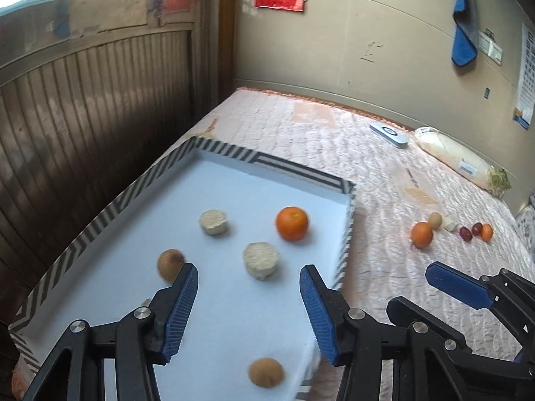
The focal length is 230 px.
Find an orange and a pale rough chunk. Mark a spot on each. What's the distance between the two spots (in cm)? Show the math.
Orange: at (293, 219), depth ~ 21.3 cm
Pale rough chunk: at (260, 256), depth ~ 19.3 cm
Difference across the image ~ 4.5 cm
Depth difference = 21.3 - 19.3 = 2.0 cm
Straight-line distance = sqrt(difference across the image**2 + depth difference**2) = sqrt(4.5**2 + 2.0**2) = 4.9 cm
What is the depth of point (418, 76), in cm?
53.1
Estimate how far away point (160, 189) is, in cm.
26.8
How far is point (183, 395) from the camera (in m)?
0.125
